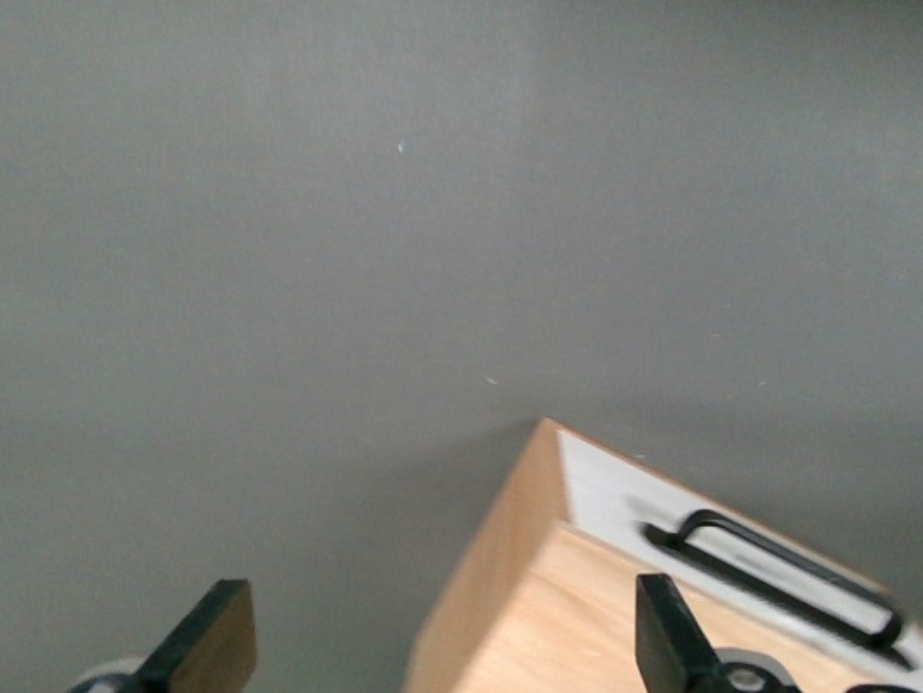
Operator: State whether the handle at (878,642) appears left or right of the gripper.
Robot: right
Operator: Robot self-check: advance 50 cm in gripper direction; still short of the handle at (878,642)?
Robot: no
